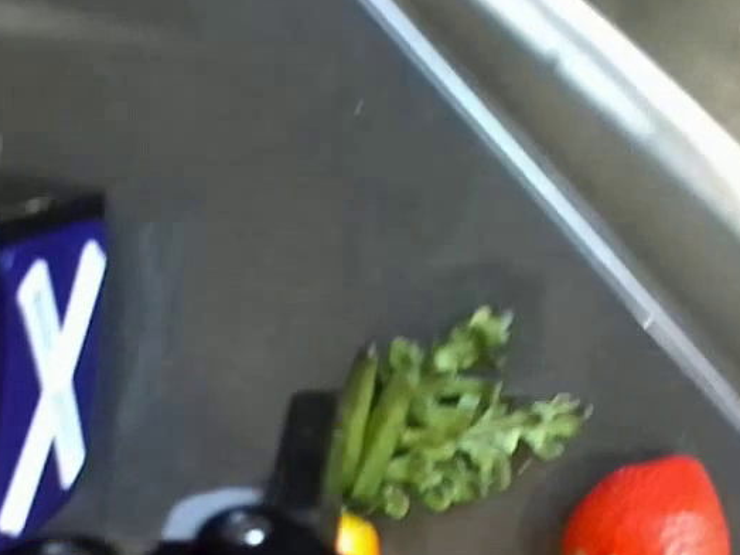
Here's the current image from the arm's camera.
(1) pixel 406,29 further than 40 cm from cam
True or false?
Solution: False.
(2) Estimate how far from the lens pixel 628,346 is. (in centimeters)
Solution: 29.5 cm.
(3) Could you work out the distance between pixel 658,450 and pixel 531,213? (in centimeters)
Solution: 8.0 cm.
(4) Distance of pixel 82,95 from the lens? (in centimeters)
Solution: 30.8 cm.
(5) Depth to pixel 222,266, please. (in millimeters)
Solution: 310 mm.
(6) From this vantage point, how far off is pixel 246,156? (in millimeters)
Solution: 304 mm.
